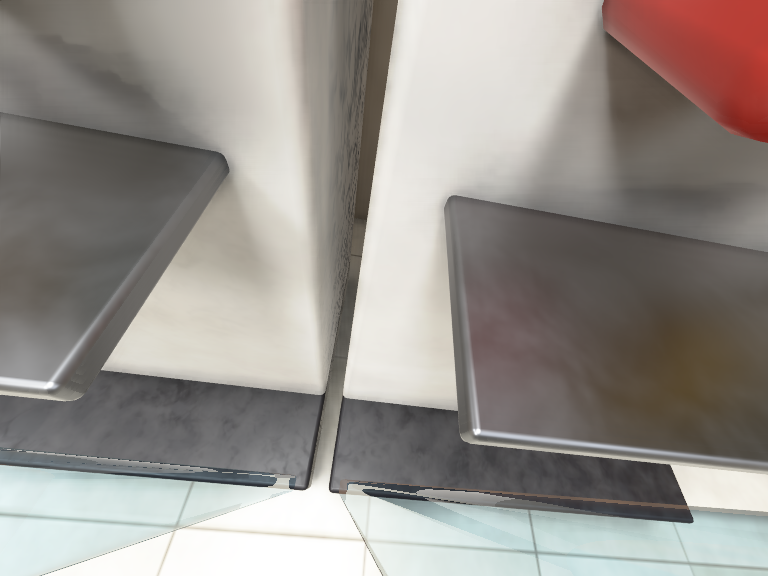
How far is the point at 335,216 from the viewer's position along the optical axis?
0.347 metres

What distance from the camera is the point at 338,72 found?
0.226 m

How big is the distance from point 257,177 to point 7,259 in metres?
0.114

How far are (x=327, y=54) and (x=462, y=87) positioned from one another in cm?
10.2

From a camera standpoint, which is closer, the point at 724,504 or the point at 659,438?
the point at 659,438

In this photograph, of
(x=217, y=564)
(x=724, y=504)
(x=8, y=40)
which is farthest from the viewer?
(x=724, y=504)

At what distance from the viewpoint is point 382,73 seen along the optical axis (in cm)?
75.3

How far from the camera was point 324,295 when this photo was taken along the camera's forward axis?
1.167 feet

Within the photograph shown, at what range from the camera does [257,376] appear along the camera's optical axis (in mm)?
561

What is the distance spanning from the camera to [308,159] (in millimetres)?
176

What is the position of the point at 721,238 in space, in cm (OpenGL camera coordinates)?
(23.2, 3.4, -19.5)

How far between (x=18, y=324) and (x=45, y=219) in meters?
0.054

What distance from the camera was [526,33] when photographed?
116mm

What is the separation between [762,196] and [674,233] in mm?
40

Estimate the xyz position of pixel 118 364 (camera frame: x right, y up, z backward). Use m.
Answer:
(-0.530, -0.153, -0.564)

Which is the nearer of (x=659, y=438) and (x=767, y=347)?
(x=659, y=438)

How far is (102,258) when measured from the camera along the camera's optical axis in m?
0.119

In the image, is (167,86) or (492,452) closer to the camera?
(167,86)

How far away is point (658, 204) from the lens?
0.176 metres

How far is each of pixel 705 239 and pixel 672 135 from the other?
4.07 inches

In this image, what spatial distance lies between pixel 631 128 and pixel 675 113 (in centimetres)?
1.7

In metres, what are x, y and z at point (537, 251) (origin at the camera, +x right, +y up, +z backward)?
(0.089, 0.021, -0.164)

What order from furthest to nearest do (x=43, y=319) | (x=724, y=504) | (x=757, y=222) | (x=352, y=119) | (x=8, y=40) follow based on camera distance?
(x=724, y=504)
(x=352, y=119)
(x=757, y=222)
(x=8, y=40)
(x=43, y=319)
